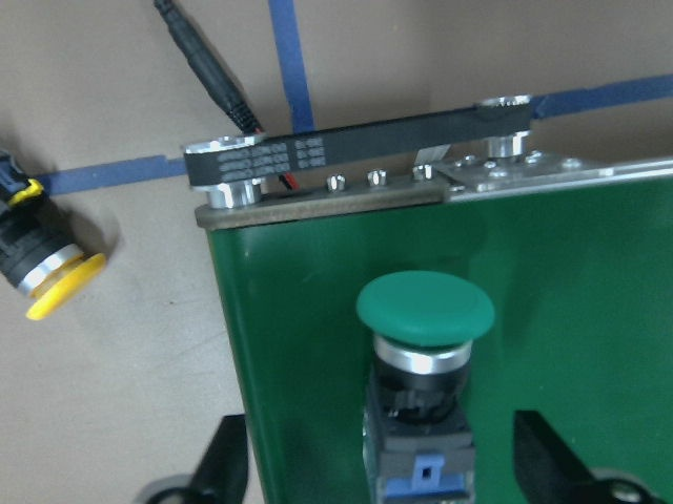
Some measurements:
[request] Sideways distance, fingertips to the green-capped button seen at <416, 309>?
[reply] Right 1.1cm
